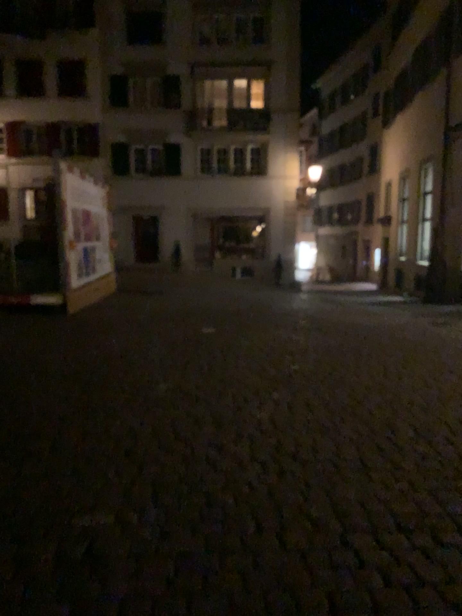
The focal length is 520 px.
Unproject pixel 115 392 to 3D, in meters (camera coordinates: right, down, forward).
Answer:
(-0.98, 0.78, 4.43)

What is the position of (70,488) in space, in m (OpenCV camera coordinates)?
(-0.86, 1.00, 2.79)

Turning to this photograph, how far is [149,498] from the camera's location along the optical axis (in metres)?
2.73

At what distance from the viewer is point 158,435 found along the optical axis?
3.55 metres

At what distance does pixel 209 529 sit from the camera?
2.45 m

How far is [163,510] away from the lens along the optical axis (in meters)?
2.62

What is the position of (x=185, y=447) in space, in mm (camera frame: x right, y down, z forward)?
(-290, 948, 3363)

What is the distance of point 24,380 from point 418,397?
3464 mm

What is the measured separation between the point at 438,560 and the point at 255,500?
2.97ft

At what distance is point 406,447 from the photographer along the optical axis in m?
3.44

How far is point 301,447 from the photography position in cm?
341

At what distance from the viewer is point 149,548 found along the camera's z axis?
2.28 meters

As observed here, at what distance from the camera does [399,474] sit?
10.0 feet

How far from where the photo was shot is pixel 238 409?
4.14m

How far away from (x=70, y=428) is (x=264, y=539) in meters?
1.79
